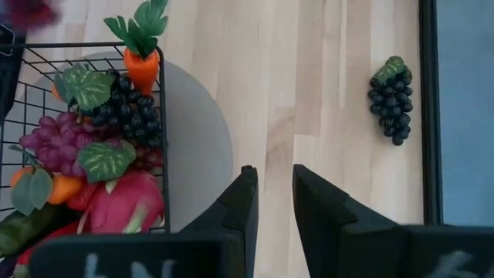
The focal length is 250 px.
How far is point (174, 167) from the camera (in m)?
0.417
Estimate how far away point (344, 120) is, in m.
0.452
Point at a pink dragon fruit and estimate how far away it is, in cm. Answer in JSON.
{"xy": [123, 202], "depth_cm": 31.3}
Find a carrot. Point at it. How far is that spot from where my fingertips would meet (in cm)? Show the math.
Where the fingertips would meet: at (270, 182), depth ≈ 10.9 cm
Carrot: at (142, 66), depth ≈ 29.9 cm
Forward = object depth - fingertip depth = 29.9 - 10.9 = 19.0 cm
Right of the fingertips ≈ -13.4 cm
Down from the fingertips ≈ -10.7 cm
Distance = √(forward² + right² + down²) = √(19.0² + (-13.4)² + (-10.7)²) = 25.6 cm
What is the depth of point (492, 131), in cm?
130.3
